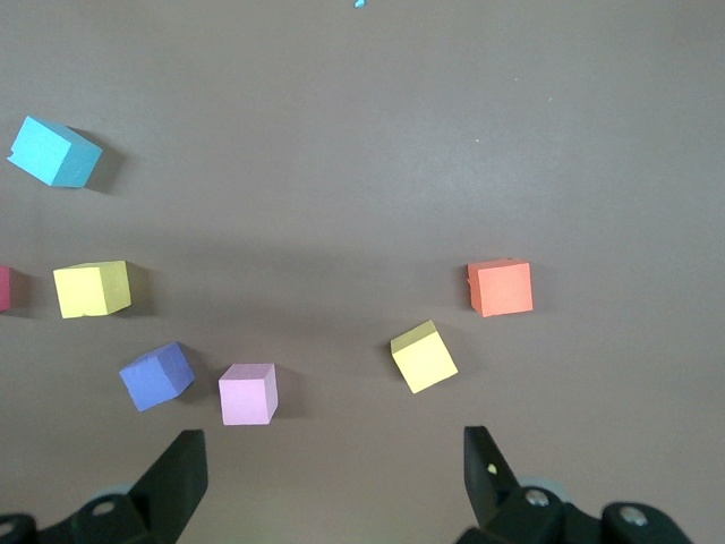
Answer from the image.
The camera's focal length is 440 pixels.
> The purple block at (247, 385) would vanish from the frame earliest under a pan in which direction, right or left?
Right.
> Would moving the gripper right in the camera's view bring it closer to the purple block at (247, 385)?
No.
